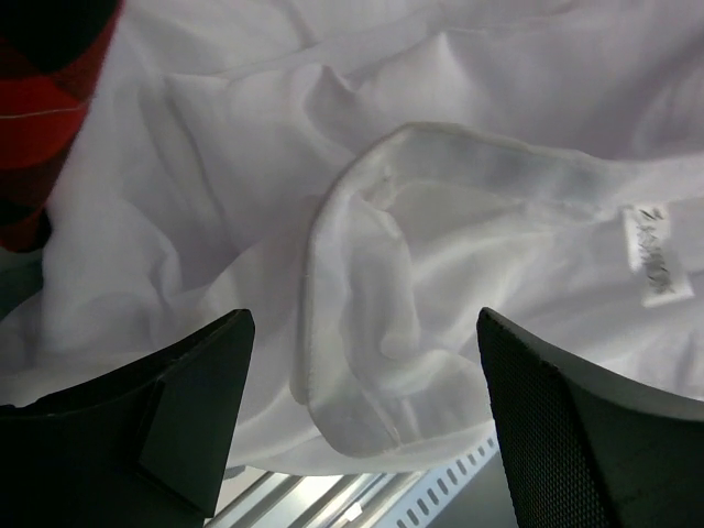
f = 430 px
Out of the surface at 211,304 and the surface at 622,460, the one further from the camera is the surface at 211,304.
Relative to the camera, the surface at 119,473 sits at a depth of 0.07 metres.
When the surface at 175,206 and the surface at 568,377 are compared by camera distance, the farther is the surface at 175,206.
